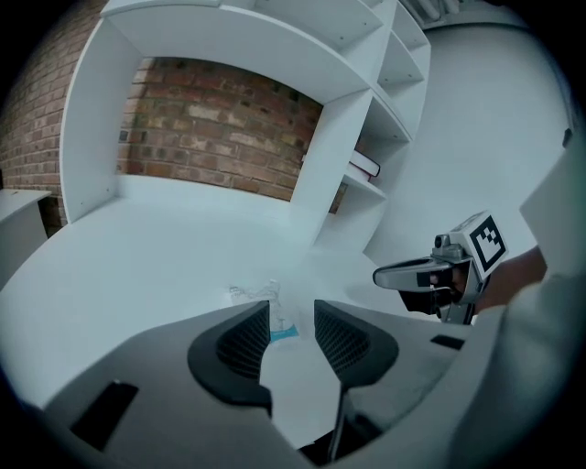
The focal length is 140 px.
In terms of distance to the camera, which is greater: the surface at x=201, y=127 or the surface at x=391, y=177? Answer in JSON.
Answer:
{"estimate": "surface at x=391, y=177"}
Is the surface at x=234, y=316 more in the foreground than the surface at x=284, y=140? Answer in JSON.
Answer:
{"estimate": true}
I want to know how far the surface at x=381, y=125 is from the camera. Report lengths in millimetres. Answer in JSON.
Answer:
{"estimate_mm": 374}
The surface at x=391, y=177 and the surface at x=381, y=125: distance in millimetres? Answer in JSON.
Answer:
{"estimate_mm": 195}
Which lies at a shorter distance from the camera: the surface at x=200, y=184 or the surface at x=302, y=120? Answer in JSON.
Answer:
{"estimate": "surface at x=200, y=184"}
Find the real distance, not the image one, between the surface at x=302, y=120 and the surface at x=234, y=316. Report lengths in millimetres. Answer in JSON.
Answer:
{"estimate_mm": 667}
